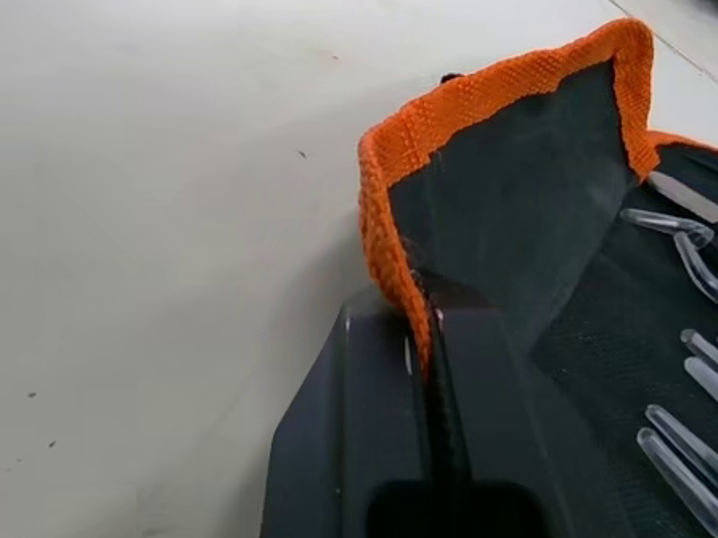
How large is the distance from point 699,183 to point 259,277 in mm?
137

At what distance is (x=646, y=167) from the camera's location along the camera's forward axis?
182 millimetres

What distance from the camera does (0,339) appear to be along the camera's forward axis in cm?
9.4

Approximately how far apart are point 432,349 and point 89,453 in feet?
0.168

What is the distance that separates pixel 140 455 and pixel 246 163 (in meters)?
0.064

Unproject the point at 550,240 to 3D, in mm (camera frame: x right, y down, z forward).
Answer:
(43, -6, 144)

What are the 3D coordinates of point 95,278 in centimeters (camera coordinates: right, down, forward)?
(-4.3, 0.2, 10.5)

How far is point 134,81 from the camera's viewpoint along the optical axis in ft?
0.457

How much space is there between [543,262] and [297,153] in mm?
58

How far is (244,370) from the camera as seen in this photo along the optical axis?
10.3 centimetres

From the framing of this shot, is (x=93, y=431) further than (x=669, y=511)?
No

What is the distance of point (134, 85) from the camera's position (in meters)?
0.138

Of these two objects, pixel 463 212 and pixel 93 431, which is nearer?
pixel 93 431

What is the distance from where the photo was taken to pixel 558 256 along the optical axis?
0.472 ft

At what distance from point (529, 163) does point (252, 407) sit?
8.6 cm

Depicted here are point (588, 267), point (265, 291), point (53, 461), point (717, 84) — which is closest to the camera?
point (53, 461)

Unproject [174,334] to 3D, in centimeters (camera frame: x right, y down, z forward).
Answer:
(-3.0, 1.1, 10.3)

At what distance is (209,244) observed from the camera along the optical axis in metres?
0.116

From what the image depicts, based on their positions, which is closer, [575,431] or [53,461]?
[575,431]

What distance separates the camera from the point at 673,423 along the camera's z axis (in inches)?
5.13

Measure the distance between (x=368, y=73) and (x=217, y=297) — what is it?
8.6 centimetres

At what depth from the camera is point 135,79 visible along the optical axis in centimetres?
14.0

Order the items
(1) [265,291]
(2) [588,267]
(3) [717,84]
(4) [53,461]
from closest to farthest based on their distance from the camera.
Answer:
1. (4) [53,461]
2. (1) [265,291]
3. (2) [588,267]
4. (3) [717,84]
